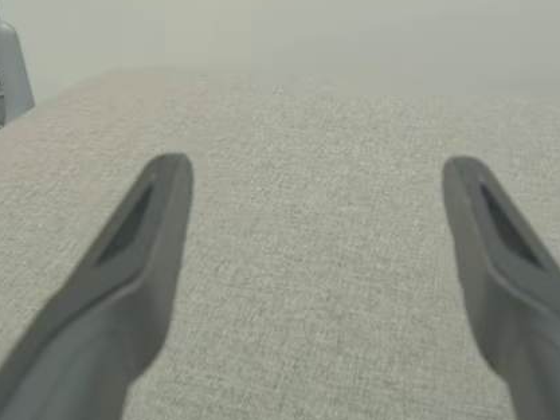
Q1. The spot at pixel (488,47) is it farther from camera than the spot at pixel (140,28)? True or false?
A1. False.

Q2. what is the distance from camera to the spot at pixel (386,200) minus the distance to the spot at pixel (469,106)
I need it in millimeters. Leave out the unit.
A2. -95

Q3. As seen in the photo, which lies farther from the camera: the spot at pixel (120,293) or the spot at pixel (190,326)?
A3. spot at pixel (190,326)

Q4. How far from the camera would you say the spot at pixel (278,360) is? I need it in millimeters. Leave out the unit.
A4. 250

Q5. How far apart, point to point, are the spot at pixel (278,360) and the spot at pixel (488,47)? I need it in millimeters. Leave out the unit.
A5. 557

